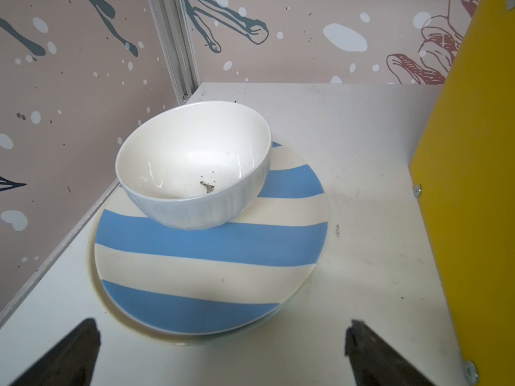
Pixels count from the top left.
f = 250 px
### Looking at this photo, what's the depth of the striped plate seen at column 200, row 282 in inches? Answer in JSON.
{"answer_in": 7.4}

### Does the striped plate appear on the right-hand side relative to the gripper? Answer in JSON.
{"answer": false}

